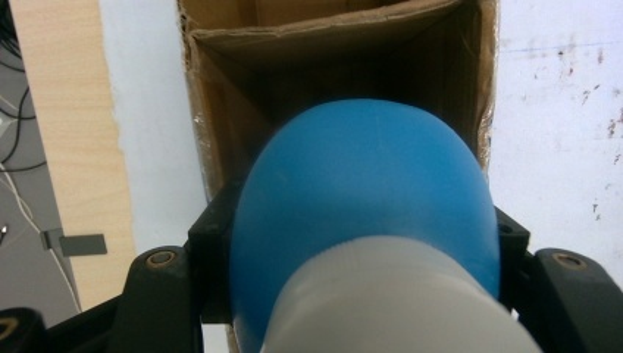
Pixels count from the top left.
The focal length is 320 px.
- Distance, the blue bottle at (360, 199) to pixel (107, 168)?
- 30.8 cm
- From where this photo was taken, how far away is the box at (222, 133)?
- 12.5 cm
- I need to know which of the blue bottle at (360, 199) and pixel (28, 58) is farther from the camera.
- Pixel (28, 58)
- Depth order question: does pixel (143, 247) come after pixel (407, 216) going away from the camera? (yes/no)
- Yes
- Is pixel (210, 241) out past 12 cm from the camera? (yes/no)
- No
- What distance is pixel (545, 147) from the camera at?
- 26.9 cm
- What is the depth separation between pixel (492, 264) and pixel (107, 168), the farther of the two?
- 22.5 cm
